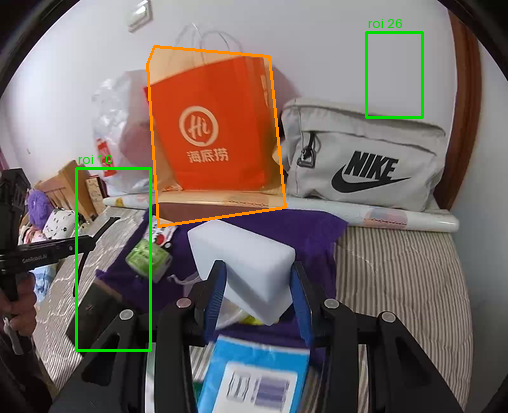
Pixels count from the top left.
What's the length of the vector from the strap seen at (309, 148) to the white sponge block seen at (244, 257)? 25.9 cm
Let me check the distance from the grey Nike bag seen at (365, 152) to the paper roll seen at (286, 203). 15.8 cm
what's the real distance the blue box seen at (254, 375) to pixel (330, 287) 13.5 cm
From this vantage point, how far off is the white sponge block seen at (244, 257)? 11.3 cm
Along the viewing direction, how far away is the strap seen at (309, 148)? 31.0 cm
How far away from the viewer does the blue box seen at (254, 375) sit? 12.8 cm
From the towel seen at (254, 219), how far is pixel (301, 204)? 8.1 cm
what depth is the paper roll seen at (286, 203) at 32.0 cm
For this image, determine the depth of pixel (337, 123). 27.6 cm
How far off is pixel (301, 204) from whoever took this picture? 31.3 cm
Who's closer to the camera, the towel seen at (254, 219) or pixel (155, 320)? Pixel (155, 320)
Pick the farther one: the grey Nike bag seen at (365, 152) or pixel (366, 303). The grey Nike bag seen at (365, 152)
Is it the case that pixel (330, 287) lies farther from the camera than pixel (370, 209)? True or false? False
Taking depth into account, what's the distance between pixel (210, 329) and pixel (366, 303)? 22.8 cm
